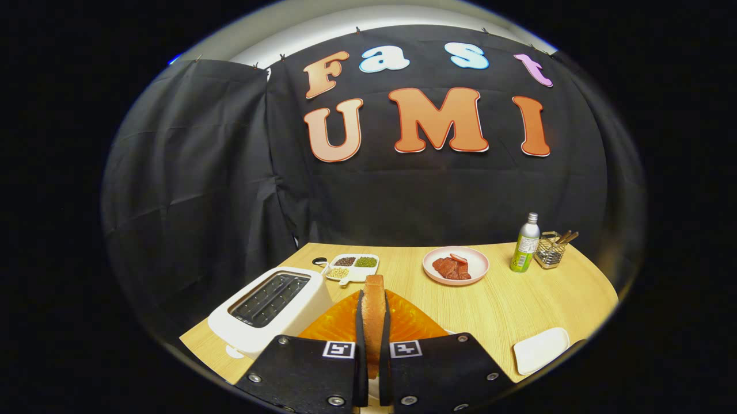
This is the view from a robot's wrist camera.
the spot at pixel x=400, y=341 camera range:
7.4 centimetres.
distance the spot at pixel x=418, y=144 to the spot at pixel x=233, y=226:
88.7 centimetres.
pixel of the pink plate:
x=478, y=265
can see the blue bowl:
False.
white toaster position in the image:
x=270, y=310
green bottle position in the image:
x=525, y=243
